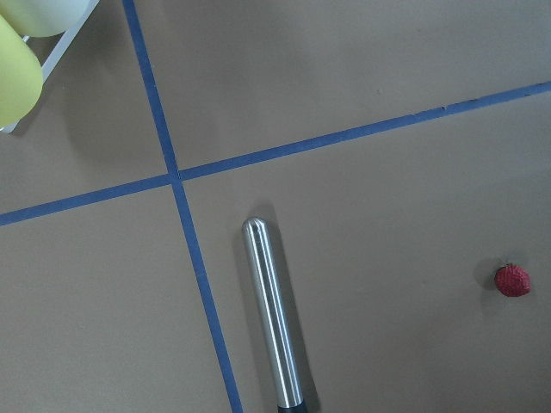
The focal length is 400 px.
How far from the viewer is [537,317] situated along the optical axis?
403mm

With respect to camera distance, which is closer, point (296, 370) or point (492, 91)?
point (296, 370)

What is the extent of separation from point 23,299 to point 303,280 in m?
0.250

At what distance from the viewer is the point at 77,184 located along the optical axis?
0.354m

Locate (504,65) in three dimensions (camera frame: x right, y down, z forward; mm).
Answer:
(224, -140, 391)

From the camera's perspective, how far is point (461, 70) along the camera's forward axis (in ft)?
1.268

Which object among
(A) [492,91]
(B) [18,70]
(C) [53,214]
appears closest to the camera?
(B) [18,70]

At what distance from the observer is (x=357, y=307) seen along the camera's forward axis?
0.384 meters

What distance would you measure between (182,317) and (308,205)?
0.156 metres

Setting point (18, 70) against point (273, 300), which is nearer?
point (18, 70)

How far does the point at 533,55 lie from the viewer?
15.49 inches

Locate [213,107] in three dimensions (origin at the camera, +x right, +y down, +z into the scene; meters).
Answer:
(-0.057, -0.092, 0.364)

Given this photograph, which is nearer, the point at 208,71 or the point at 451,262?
the point at 208,71

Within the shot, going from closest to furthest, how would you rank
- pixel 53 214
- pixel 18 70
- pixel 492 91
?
1. pixel 18 70
2. pixel 53 214
3. pixel 492 91

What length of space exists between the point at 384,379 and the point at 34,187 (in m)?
0.370

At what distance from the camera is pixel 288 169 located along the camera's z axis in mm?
373

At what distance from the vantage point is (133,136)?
357 millimetres

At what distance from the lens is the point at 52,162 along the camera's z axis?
35.1 cm

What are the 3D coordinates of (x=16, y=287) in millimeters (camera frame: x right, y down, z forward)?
(-228, 70, 352)

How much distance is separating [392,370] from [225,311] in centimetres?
17.3

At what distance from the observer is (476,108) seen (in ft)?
1.277

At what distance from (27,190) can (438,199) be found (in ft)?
1.239

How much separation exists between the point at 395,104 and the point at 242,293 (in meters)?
0.230
